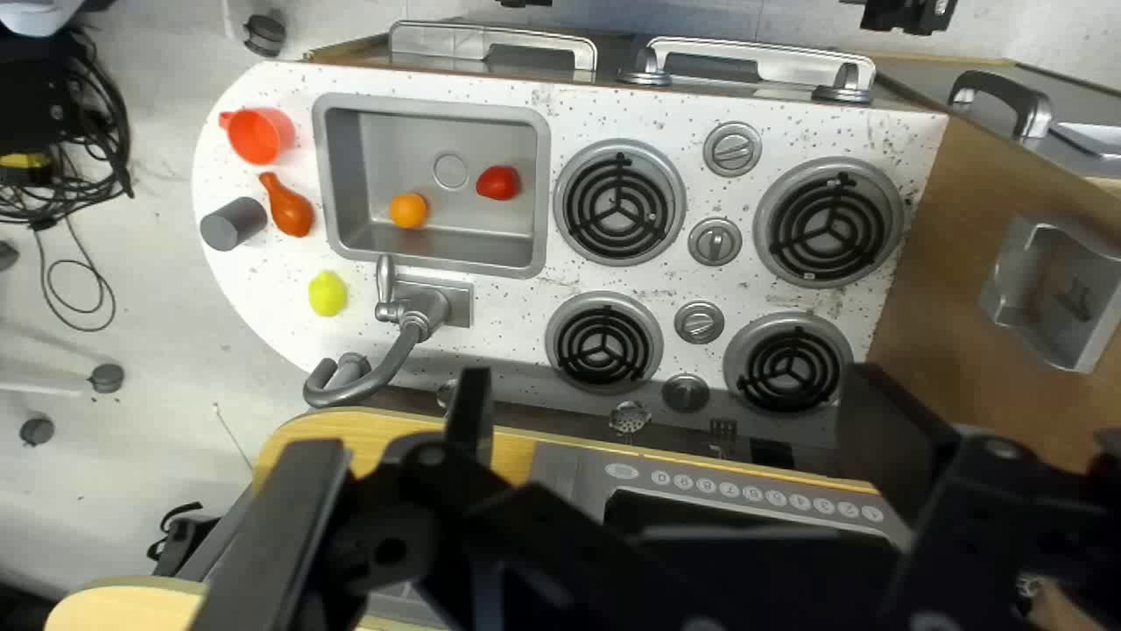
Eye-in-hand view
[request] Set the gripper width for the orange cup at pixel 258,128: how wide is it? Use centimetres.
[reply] about 6.6 centimetres
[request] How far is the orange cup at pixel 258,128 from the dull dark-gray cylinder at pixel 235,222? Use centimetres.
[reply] about 10.4 centimetres
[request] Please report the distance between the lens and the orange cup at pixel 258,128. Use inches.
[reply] about 25.3 inches
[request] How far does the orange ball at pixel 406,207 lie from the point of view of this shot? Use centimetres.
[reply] about 72.6 centimetres
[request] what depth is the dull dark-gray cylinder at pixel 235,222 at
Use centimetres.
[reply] about 67.8 centimetres
